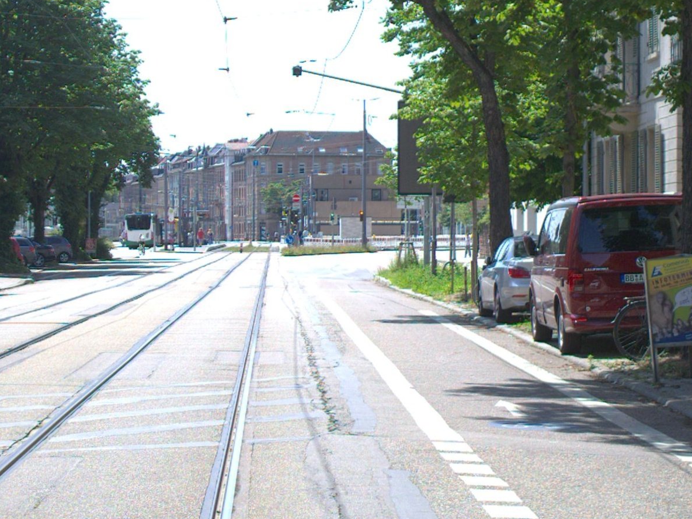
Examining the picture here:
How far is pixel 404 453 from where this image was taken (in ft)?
46.5

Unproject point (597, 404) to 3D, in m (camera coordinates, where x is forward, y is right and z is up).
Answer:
(19.24, 2.41, -1.38)

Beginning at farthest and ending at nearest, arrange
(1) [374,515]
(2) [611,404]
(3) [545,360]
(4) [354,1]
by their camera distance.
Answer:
(4) [354,1] > (3) [545,360] > (2) [611,404] > (1) [374,515]

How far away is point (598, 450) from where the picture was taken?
49.6ft

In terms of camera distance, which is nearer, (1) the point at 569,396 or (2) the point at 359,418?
(2) the point at 359,418

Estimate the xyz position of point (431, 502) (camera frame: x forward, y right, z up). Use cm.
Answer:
(1137, 49, -137)

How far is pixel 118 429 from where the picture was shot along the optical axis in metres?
15.6

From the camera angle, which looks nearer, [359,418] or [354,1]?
[359,418]

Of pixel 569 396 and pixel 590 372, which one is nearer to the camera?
pixel 569 396

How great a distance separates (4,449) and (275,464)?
6.53 feet

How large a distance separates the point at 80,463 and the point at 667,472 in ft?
13.1

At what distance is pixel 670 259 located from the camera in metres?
24.6

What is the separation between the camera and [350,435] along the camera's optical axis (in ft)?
50.8

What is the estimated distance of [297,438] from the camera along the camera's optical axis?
15089mm

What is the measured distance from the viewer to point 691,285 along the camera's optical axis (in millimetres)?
20274

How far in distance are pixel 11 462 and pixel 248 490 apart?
6.67 ft

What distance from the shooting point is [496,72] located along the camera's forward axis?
3877cm

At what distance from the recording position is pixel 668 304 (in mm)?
20285

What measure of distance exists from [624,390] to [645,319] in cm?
170

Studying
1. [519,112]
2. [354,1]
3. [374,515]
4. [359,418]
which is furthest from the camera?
[519,112]

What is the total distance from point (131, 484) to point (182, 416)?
4.38m

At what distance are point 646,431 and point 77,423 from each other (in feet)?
15.5

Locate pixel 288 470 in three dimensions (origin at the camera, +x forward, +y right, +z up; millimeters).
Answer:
(13089, -380, -1369)
